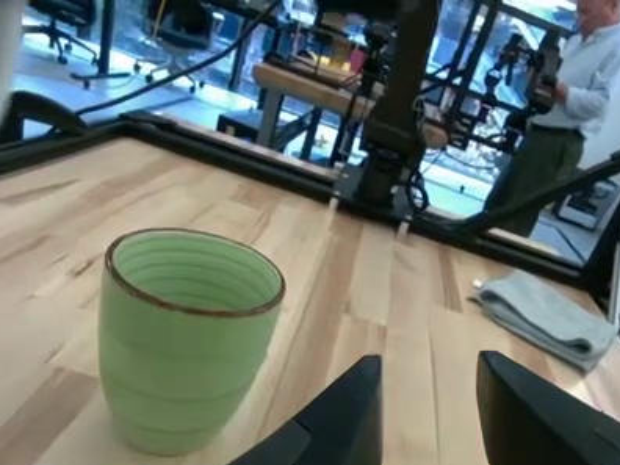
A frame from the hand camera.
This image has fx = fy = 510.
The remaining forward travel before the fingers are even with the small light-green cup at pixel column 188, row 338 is 11 cm.
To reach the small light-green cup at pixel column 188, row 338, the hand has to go left.
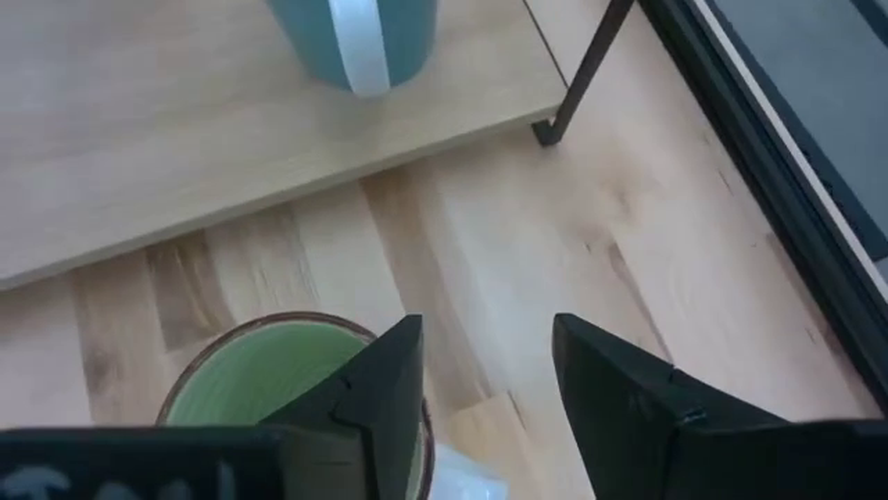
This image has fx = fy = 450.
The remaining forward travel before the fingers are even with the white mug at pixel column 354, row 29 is 7 cm.
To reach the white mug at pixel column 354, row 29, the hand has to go left.
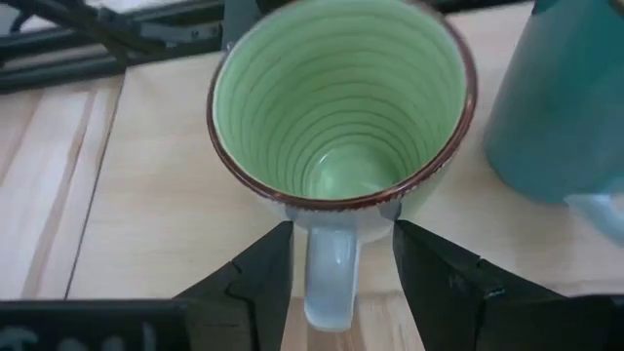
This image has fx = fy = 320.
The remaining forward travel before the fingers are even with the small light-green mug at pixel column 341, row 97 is 5 cm.
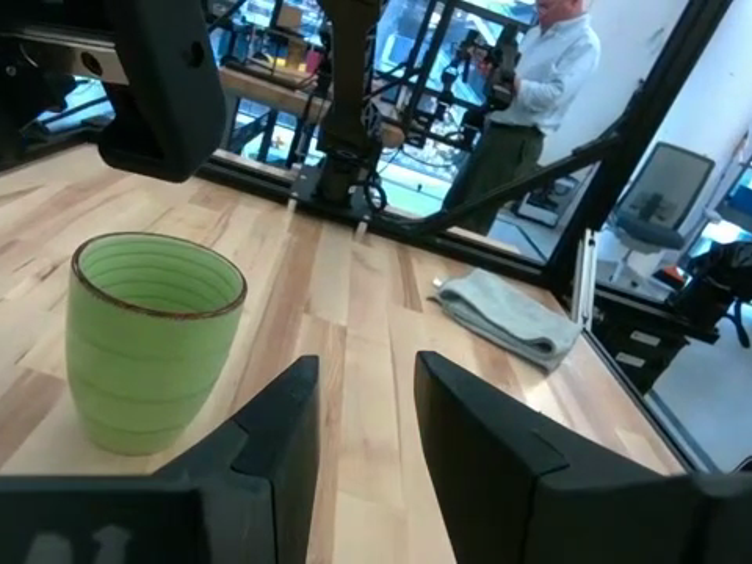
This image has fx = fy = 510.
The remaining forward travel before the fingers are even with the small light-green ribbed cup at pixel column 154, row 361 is 12 cm.
